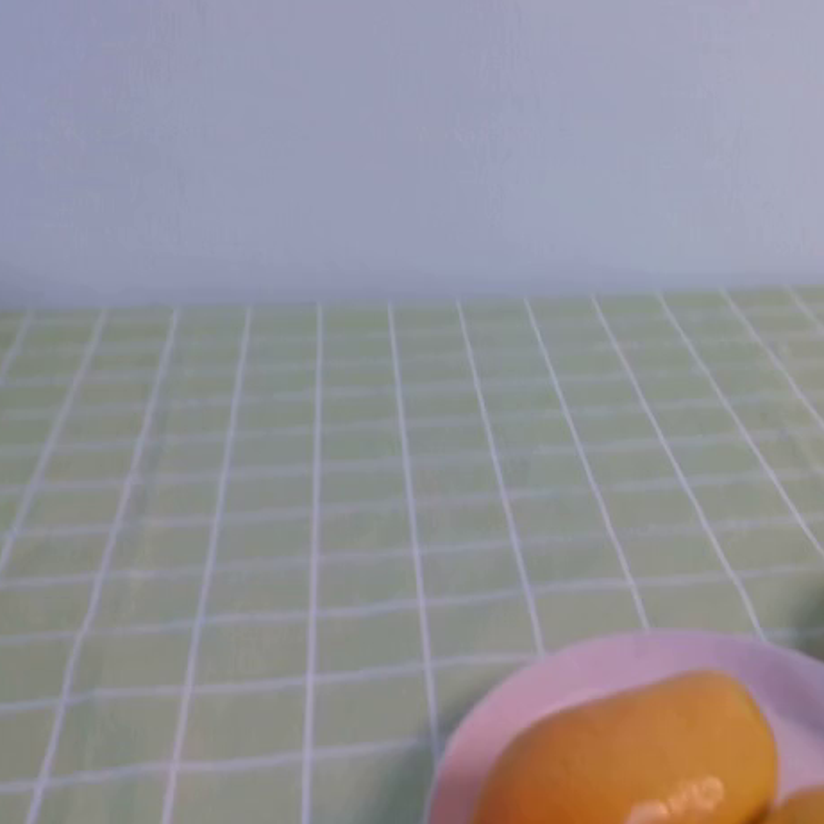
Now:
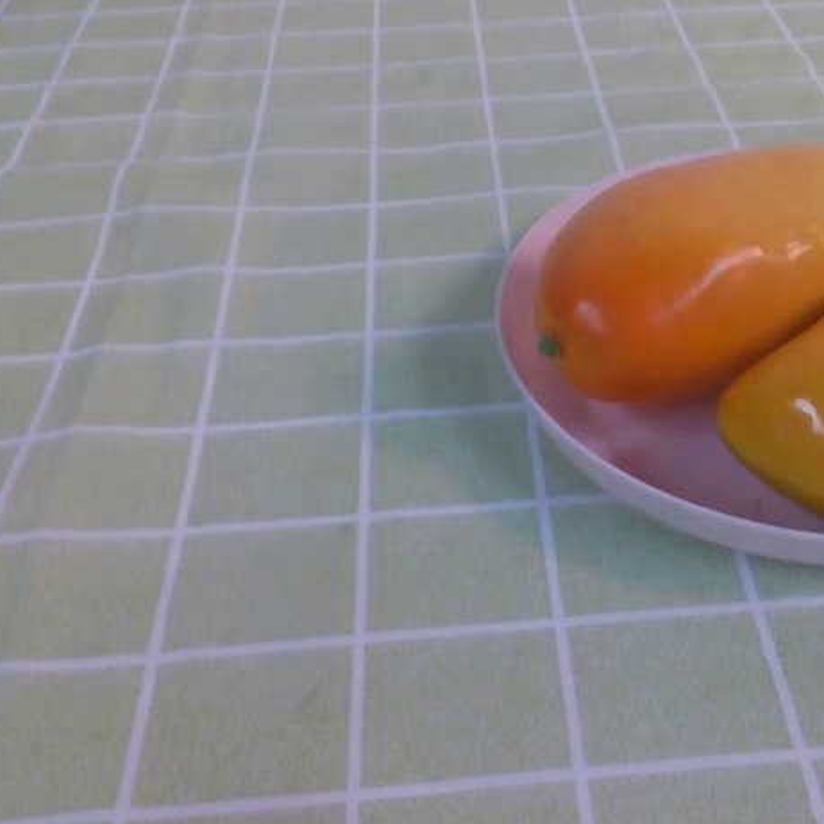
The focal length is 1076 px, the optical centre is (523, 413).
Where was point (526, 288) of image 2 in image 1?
[451, 804]
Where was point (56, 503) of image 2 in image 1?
out of view
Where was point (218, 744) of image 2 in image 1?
out of view
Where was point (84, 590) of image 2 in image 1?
out of view
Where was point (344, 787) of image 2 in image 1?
out of view
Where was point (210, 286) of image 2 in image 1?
[155, 788]
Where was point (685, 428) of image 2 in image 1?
out of view
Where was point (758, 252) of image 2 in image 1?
[654, 813]
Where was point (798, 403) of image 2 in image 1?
out of view
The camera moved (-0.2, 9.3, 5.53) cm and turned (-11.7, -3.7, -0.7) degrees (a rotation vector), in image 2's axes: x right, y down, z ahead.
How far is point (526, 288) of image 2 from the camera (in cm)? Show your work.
Same point in image 1: (451, 804)
Lens distortion: small
Corrected for the turn = (451, 804) rotated by (11.7, 3.7, 0.7) degrees = (519, 568)
Parallax in y = 568 - 288 = 280 px
Pixels from centre = 568 - 413 = 155 px
Depth = (focal length · move down - pixels from centre · move ahead) / parallax = (1076 · 9.3 - 155 · 5.53) / 280 = (10006.8 - 857.15) / 280 = 9149.65 / 280 = 32.7 cm
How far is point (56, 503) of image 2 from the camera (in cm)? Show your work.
Same point in image 1: out of view, so can't triangulate
Estimated depth ≈ 29.3 cm
